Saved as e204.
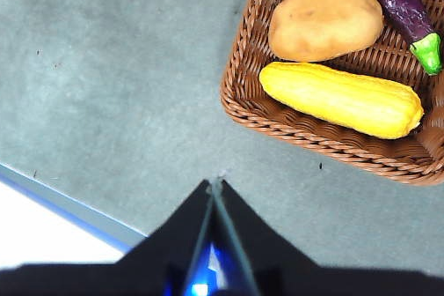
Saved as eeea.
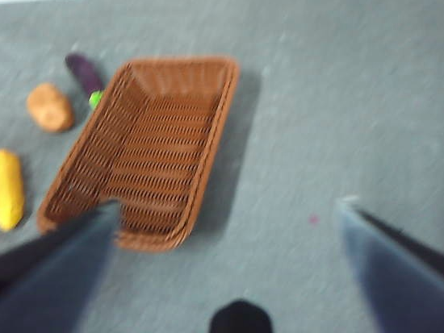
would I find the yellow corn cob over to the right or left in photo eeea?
Left.
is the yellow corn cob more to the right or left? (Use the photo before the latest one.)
Right.
